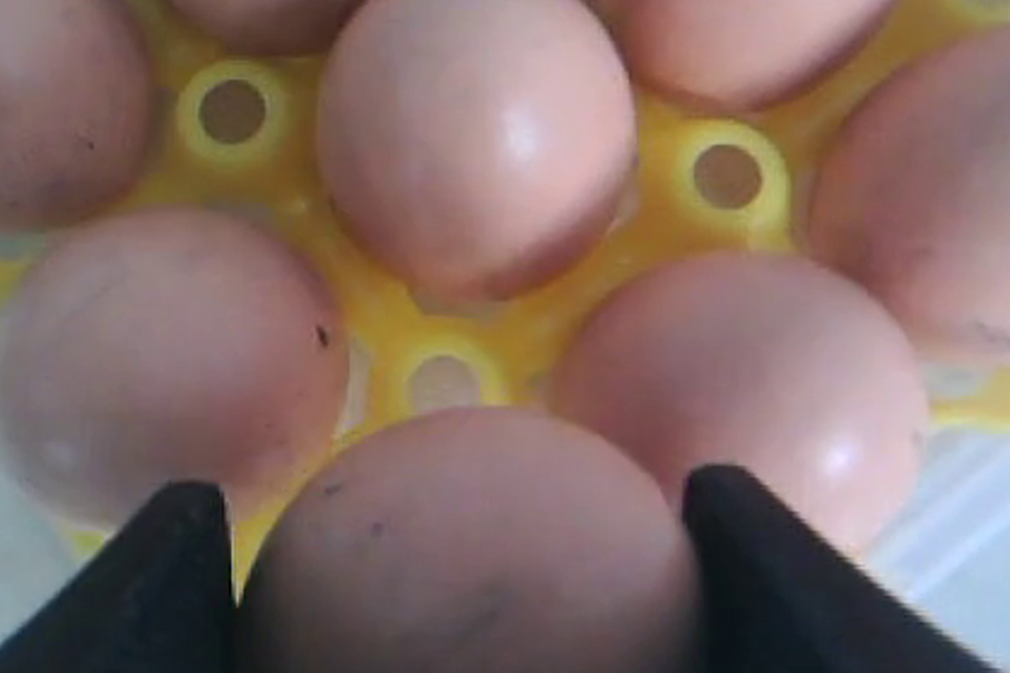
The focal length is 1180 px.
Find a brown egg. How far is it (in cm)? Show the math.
Location: (471, 611)
Edge pixels: (239, 631), (697, 631)
Apparent size = 697 - 239 = 458 px
Actual size ≈ 4.0 cm
Depth = focal length × actual size / apparent size = 1180 × 4.0 / 458 = 10.3 cm
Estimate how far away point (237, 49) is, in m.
0.167
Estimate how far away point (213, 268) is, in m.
0.138
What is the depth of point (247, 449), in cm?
13.5
